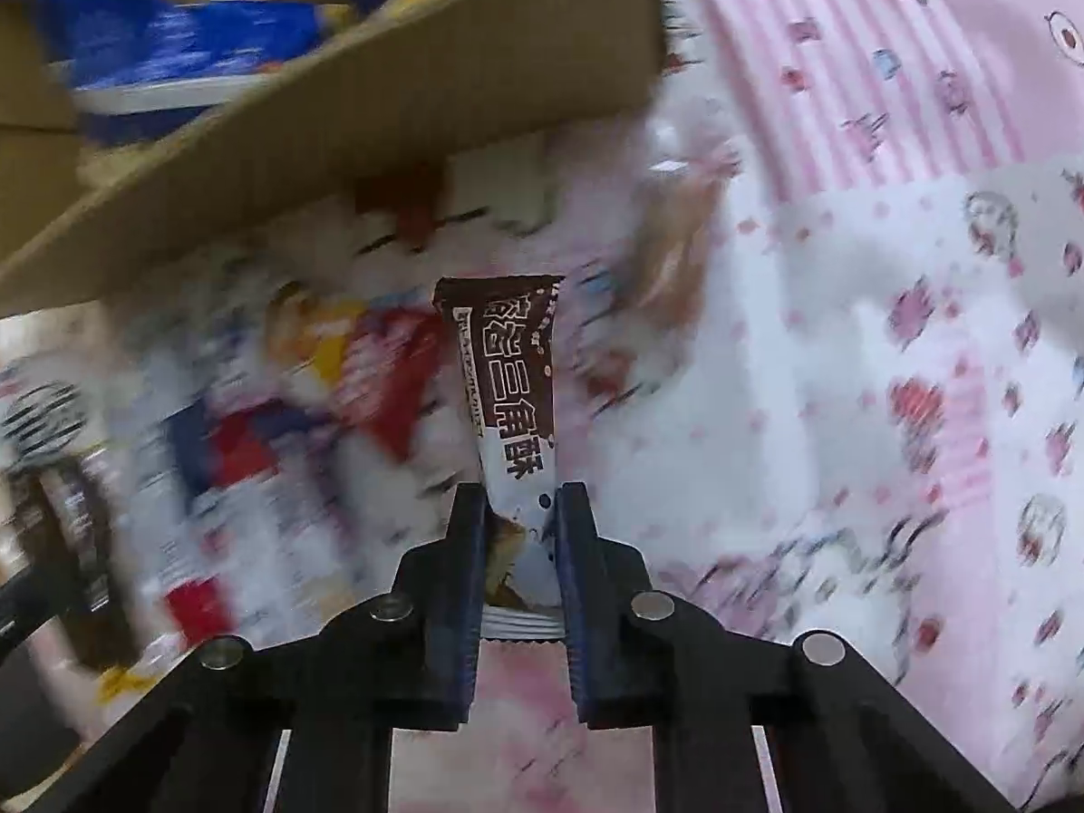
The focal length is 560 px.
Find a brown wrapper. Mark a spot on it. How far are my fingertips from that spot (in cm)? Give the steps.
Where the fingertips would meet: pixel (526, 514), depth ≈ 12.9 cm
Brown wrapper: pixel (500, 318), depth ≈ 12.4 cm
Forward = object depth - fingertip depth = 12.4 - 12.9 = -0.5 cm
Right of the fingertips ≈ -0.6 cm
Down from the fingertips ≈ -4.6 cm
Straight-line distance = sqrt(forward^2 + right^2 + down^2) = sqrt((-0.5)^2 + (-0.6)^2 + (-4.6)^2) = 4.7 cm
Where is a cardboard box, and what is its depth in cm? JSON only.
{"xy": [521, 64], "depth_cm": 9.4}
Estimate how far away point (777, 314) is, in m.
0.128
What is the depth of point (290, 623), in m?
0.150
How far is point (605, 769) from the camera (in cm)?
12.6
